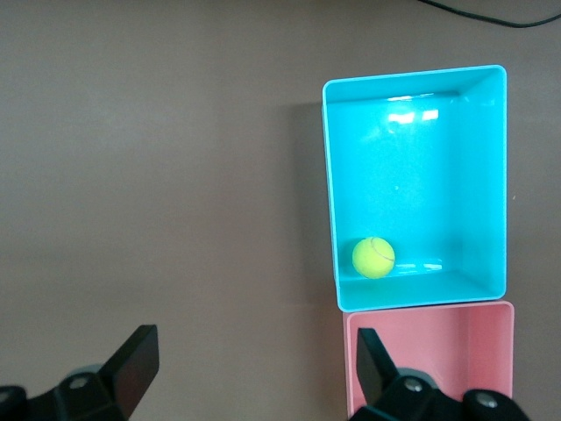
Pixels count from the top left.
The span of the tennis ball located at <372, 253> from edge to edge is 6.4 cm.
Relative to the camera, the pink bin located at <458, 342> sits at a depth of 59.1 cm.
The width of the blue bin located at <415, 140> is 24.9 cm.
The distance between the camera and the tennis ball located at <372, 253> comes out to 52.0 cm.
